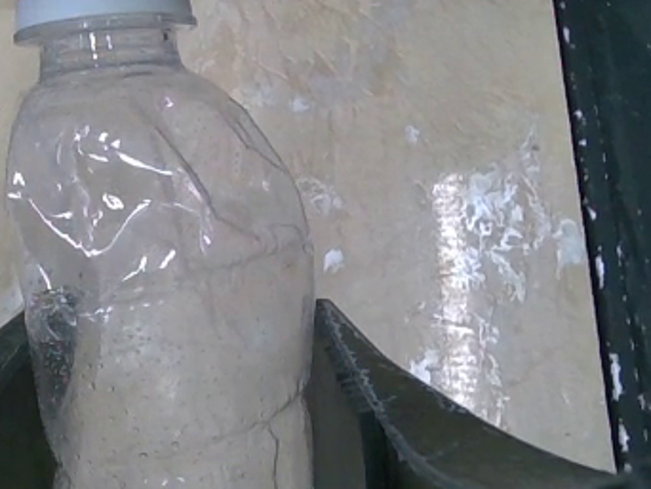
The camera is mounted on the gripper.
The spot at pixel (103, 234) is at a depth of 4.2 inches.
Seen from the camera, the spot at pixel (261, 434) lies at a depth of 4.5 inches.
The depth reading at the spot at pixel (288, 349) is 4.7 inches.
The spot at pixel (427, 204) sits 13.2 inches from the camera.
